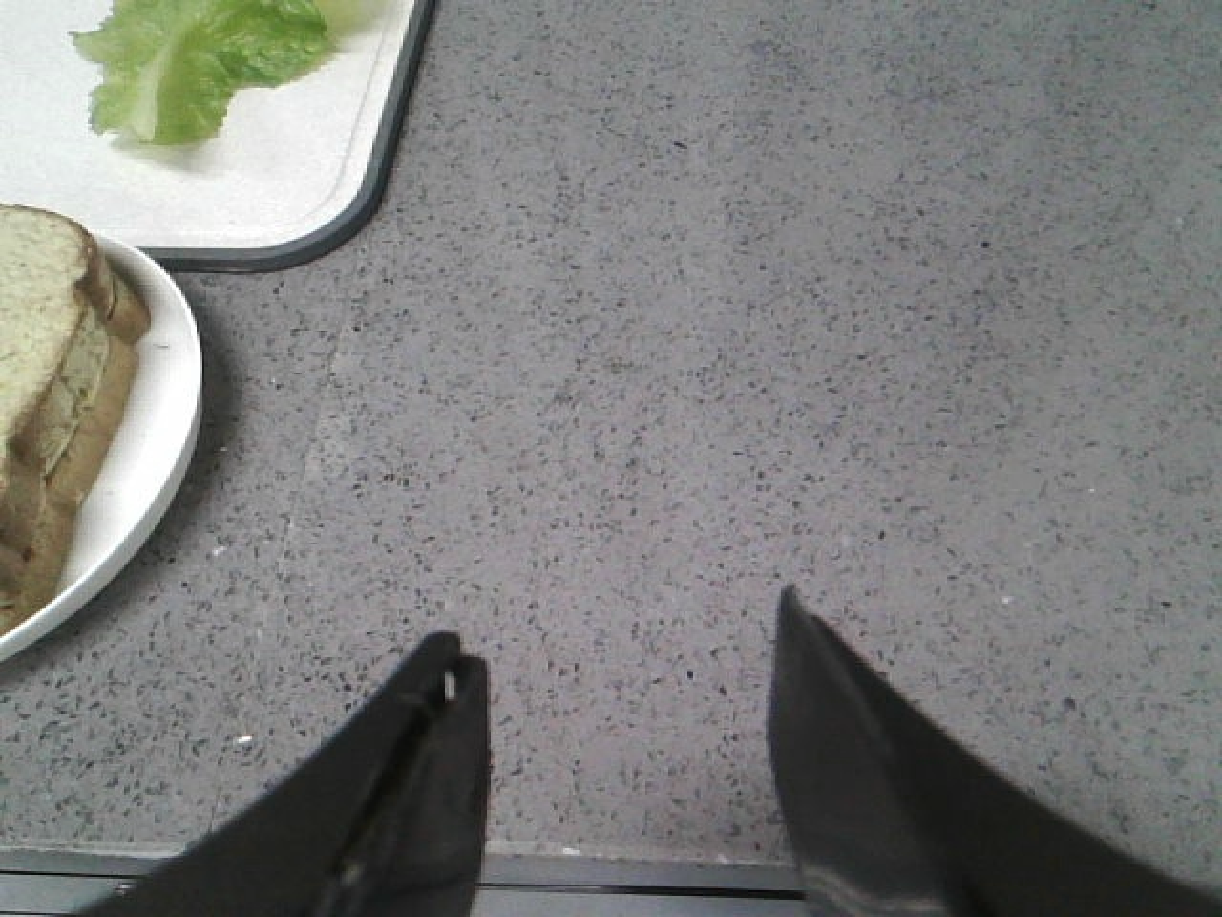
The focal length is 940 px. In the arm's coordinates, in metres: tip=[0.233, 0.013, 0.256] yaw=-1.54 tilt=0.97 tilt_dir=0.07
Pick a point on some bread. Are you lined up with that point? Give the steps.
Bread: pixel (73, 319)
Going straight down, the gripper lands at: (667, 899)
Error right in the picture ≈ -0.177 m
Error up in the picture ≈ 0.164 m
Picture right, in the arm's axes = (cos(yaw), sin(yaw)) = (cos(-1.54), sin(-1.54)) = (0.031, -1.000)
Picture up, in the arm's axes = (-sin(yaw), cos(yaw)) = (1.000, 0.031)
Move = error right × picture right + error up × picture up = -0.177 × (0.031, -1.000) + 0.164 × (1.000, 0.031) = (0.159, 0.182) m
Goal = tip + move = (0.233, 0.013) + (0.159, 0.182) = (0.392, 0.195) m
Length of the move = √(0.159² + 0.182²) = 0.242 m
Lined up (within 0.02 m)? 0.242 ≥ 0.02, so no
